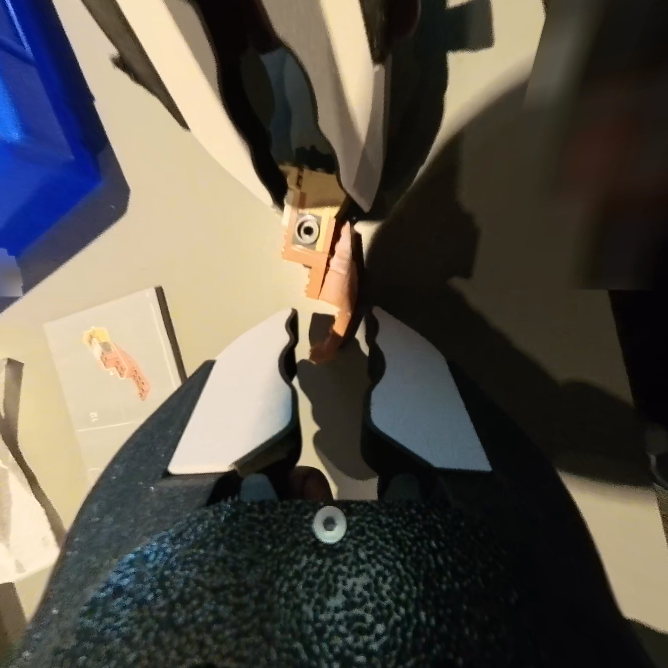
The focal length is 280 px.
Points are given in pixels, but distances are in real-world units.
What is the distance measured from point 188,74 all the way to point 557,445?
21.9 cm

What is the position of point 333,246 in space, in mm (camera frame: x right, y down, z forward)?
(0, -44, 140)

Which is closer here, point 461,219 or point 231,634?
point 231,634

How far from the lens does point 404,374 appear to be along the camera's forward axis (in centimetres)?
8.8

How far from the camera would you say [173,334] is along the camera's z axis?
0.647 feet

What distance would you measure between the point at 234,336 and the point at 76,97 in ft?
0.664

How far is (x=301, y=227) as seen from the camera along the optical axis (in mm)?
137

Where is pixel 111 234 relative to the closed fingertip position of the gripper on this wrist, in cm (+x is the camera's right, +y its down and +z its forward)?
(-16.0, -6.1, 6.0)

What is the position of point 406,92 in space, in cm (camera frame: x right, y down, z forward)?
(3.5, -11.7, 13.5)

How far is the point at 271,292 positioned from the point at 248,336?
72 mm

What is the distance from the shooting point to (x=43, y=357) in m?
0.244

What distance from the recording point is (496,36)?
122 millimetres

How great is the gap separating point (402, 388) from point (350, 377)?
0.268 feet

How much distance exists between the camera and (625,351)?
0.405 ft

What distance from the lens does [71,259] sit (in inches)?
8.58

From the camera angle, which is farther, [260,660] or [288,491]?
[288,491]

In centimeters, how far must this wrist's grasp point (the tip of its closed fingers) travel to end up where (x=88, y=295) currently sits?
20.5

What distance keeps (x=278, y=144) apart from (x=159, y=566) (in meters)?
0.182

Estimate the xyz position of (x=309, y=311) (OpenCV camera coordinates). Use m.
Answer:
(-0.014, -0.013, 0.165)

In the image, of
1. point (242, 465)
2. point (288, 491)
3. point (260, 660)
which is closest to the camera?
point (260, 660)

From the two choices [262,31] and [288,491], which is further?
[262,31]

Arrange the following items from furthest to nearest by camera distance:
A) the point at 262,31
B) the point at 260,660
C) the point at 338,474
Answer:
the point at 338,474 > the point at 262,31 > the point at 260,660

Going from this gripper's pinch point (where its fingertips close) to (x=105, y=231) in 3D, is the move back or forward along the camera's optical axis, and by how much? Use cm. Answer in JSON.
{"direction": "forward", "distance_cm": 6.1}

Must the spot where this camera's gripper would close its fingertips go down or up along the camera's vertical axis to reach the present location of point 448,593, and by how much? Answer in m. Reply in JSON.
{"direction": "down", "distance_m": 0.049}

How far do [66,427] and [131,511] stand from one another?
279 millimetres

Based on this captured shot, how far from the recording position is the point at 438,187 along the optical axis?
0.137 meters

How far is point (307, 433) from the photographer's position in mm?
176
